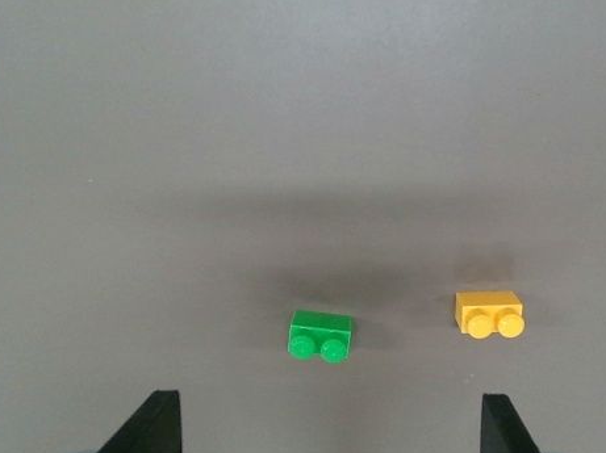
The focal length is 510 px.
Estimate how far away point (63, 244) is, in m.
0.534
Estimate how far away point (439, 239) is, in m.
0.540
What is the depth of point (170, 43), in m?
0.486
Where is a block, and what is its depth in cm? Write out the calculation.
Pixel: (483, 311)
Edge pixels: (455, 315), (522, 315)
Apparent size = 522 - 455 = 67 px
Physical size ≈ 6.7 cm
Depth = focal length × physical size / apparent size = 510 × 6.7 / 67 = 51.0 cm
